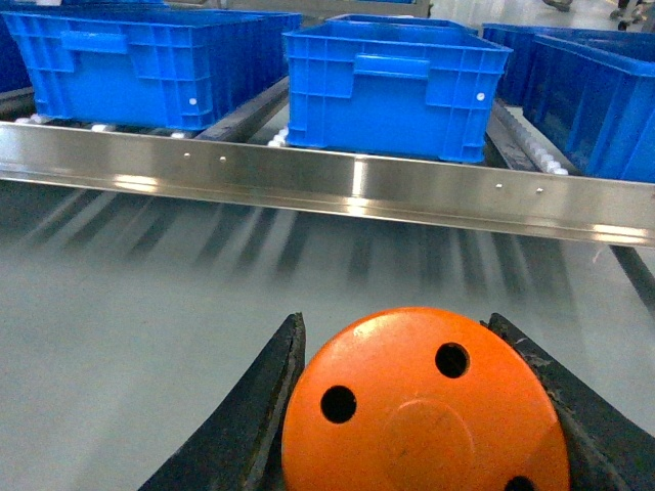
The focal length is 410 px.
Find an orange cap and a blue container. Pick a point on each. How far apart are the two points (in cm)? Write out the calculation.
Orange cap: at (417, 401), depth ≈ 6.8 cm
Blue container: at (392, 89), depth ≈ 60.1 cm
Gap across the image ≈ 27.8 cm
Depth gap = 60.1 - 6.8 = 53.3 cm
Total distance = sqrt(gap across the image^2 + depth gap^2) = sqrt(27.8^2 + 53.3^2) = 60.1 cm
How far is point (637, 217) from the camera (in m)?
0.60
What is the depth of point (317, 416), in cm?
6.8
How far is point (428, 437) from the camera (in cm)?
6.6
